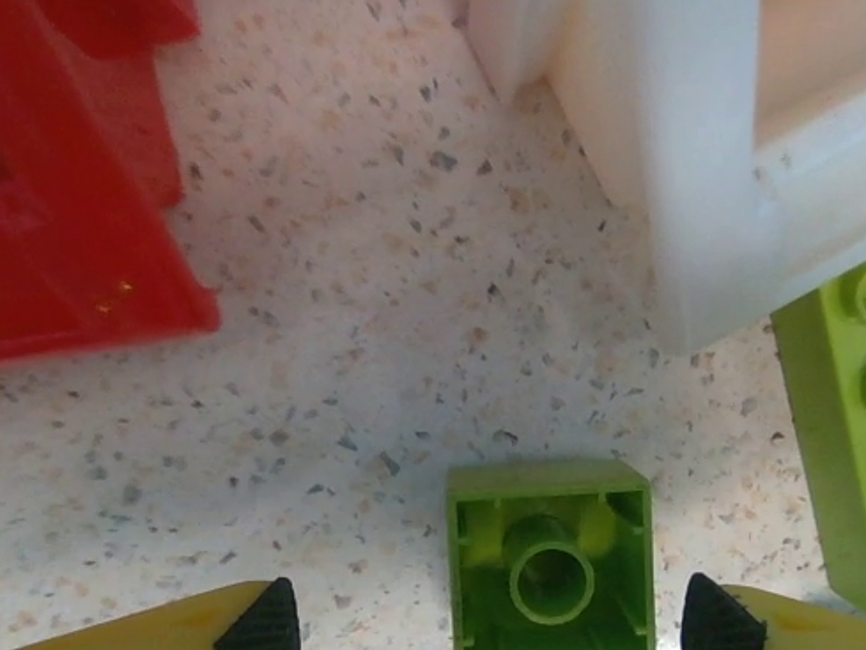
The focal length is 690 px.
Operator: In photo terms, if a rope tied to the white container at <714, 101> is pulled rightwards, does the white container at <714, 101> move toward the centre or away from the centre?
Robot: Away from the centre
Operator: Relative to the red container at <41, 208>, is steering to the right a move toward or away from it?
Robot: Away from
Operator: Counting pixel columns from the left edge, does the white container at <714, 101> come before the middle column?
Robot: No
